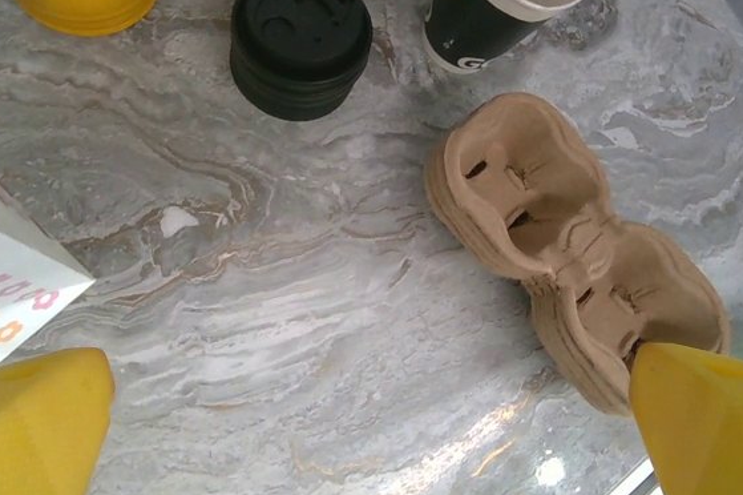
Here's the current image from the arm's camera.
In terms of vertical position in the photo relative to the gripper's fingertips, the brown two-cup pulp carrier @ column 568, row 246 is further up.
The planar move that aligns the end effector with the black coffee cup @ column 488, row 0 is 0.073 meters to the right and 0.034 meters up.
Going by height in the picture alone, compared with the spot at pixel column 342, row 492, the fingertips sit higher.
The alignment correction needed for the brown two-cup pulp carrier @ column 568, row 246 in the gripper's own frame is 0.121 meters to the right and 0.100 meters down.
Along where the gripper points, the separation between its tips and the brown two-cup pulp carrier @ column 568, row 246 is 0.199 meters.
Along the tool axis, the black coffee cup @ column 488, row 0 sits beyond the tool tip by 0.266 meters.
